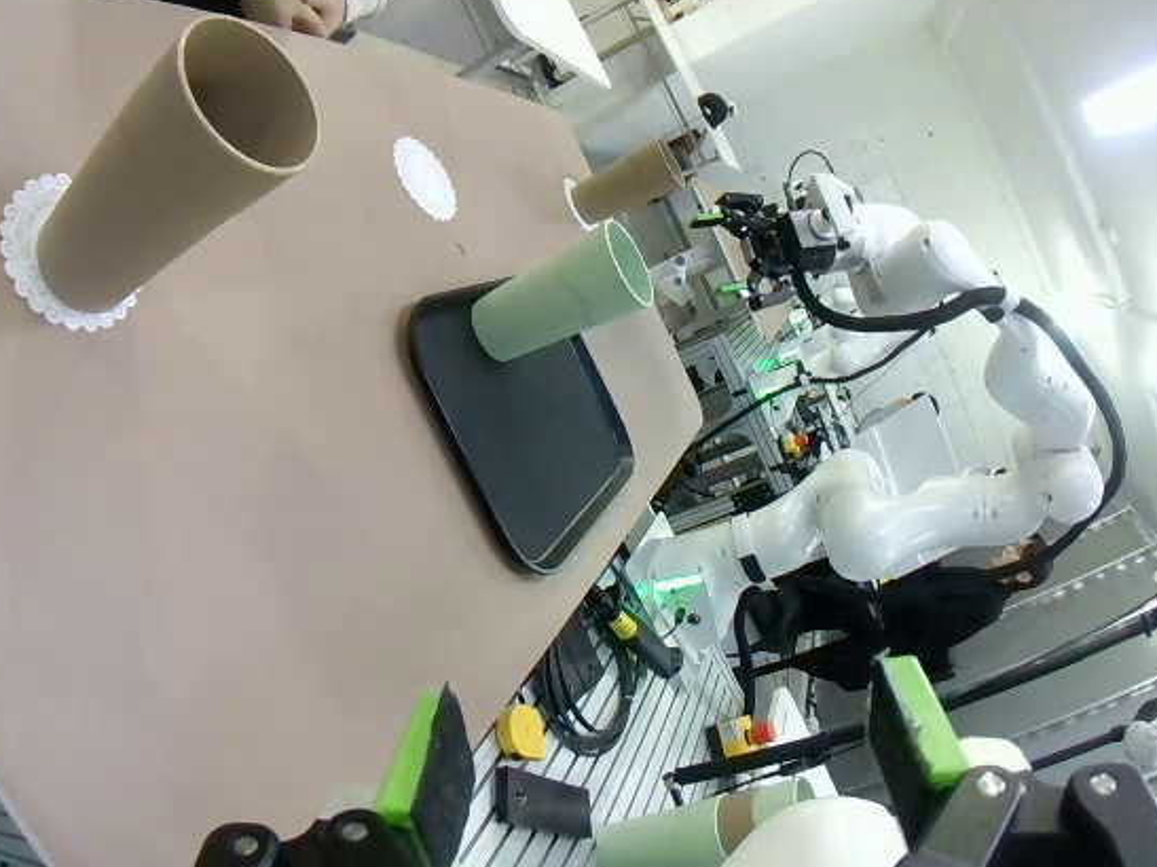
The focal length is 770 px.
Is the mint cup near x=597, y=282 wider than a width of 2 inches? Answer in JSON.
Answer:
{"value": true}
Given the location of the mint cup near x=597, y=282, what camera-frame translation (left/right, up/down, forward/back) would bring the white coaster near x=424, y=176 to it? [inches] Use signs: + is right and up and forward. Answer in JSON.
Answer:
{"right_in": 7.2, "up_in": -4.9, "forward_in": -3.2}
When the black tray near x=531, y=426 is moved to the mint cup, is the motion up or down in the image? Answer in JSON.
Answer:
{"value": "up"}
